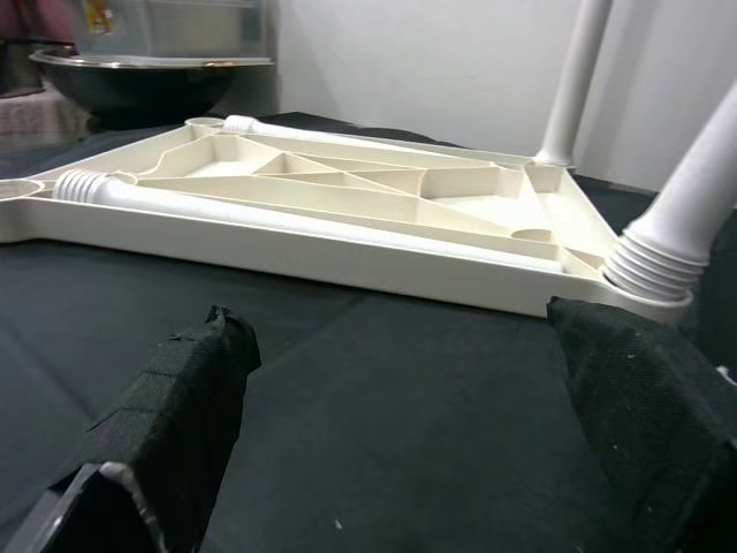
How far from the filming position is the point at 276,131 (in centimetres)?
61.6

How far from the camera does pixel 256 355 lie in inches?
4.08

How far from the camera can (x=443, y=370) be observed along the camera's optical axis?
269mm

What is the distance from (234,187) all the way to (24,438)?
0.276m

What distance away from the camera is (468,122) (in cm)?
81.3

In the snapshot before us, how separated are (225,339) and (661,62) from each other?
2.422 ft

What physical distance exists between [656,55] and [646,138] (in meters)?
0.107

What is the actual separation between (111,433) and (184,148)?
20.91 inches

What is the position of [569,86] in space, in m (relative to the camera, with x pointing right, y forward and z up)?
(0.233, 0.588, 0.236)

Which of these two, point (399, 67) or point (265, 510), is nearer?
point (265, 510)

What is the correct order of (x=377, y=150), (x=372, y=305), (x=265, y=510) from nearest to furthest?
(x=265, y=510), (x=372, y=305), (x=377, y=150)

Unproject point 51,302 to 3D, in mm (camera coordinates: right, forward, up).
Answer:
(-216, 301, -17)

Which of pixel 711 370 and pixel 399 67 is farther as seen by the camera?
pixel 399 67

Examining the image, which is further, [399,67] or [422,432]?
[399,67]

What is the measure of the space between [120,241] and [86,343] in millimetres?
123

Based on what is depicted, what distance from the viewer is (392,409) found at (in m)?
0.237

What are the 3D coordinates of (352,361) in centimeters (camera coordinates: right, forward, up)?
(-1.7, 27.0, -4.9)

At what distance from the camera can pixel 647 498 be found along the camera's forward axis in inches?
2.79

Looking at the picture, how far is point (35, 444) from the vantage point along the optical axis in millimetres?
202

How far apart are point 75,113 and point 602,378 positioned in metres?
1.261

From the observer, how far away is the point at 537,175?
1.869 ft

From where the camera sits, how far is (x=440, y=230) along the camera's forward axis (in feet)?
1.122

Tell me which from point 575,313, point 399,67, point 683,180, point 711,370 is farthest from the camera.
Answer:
point 399,67
